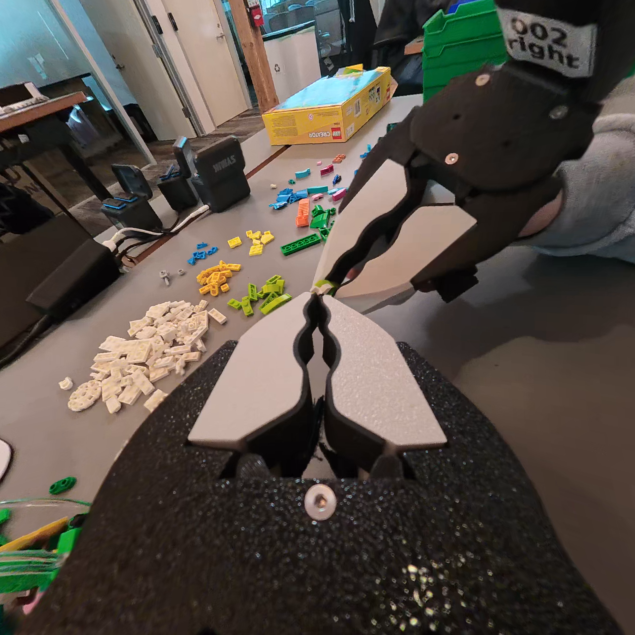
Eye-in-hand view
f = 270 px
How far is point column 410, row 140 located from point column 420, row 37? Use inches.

Approximately 80 in

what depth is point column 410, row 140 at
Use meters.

Approximately 0.14 m

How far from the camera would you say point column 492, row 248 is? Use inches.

Approximately 5 in

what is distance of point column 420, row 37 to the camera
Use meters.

Approximately 1.47 m

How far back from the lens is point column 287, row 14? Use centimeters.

Approximately 414 cm

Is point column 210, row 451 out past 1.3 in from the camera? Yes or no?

Yes

